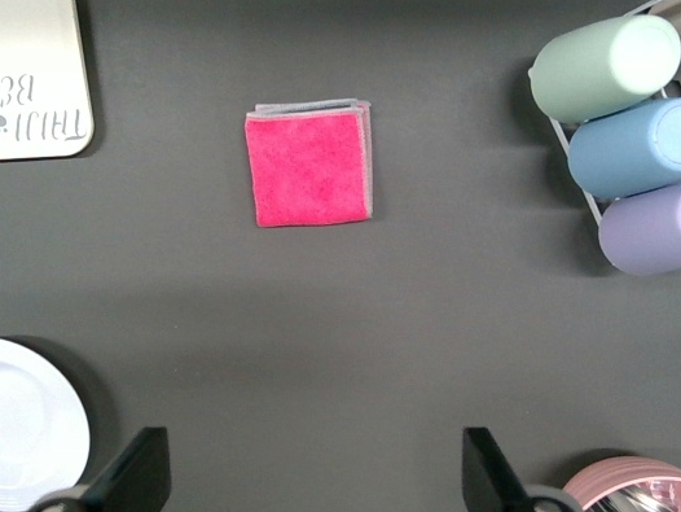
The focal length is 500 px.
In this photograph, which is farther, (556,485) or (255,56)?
(556,485)

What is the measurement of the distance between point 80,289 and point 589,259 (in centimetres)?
56.3

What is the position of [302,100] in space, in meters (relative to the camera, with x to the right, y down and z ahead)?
(-0.039, -0.159, 0.516)

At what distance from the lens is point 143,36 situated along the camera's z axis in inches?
20.19

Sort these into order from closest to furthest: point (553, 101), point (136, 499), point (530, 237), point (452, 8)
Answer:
point (136, 499)
point (553, 101)
point (452, 8)
point (530, 237)

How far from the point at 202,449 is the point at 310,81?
439mm

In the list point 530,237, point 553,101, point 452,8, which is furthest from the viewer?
point 530,237

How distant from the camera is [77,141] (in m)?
0.532

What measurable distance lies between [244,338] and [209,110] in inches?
9.84

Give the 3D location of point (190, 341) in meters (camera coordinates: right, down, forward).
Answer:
(-0.171, 0.098, 0.571)

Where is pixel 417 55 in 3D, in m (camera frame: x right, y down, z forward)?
(0.076, -0.200, 0.502)

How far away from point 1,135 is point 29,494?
0.419 meters

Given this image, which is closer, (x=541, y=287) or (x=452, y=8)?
(x=452, y=8)

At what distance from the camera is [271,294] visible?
0.555m

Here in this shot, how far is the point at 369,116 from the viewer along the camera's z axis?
51.4 cm

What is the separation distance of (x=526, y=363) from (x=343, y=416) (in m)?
0.215

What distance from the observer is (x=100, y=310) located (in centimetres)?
57.0

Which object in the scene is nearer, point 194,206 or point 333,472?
point 194,206

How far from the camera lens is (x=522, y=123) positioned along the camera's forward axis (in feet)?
1.670

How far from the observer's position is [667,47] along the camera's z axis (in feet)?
1.122

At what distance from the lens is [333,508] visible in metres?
0.599

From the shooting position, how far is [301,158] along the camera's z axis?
0.512 m

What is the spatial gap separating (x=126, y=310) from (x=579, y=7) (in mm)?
570
